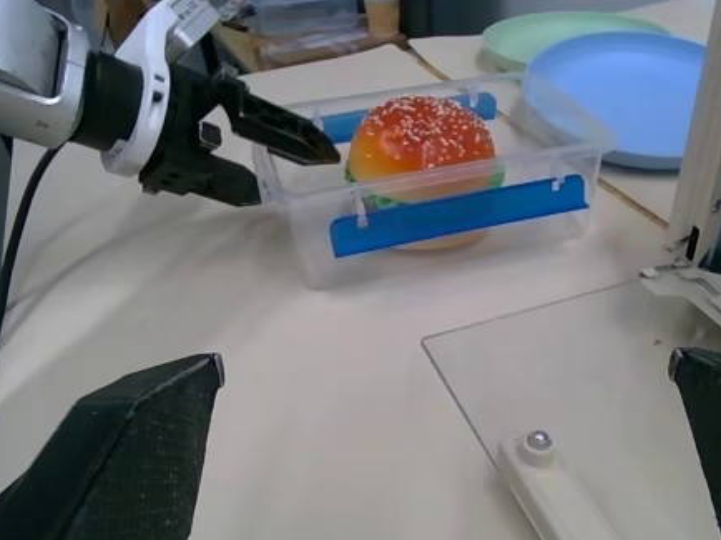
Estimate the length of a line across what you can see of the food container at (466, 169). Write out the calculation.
True span ≈ 19.4 cm
Endpoints: (267, 203), (609, 145)
Span in the image = √((609 − 267)² + (203 − 145)²) = 347 px
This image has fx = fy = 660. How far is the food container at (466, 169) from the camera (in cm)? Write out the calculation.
Depth = focal length × true span / span in the image = 660 × 19.4 / 347 = 36.9 cm
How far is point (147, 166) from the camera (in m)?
0.350
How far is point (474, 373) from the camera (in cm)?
31.9
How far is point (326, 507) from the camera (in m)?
0.262
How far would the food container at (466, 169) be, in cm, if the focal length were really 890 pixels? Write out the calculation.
Depth = focal length × true span / span in the image = 890 × 19.4 / 347 = 49.8 cm
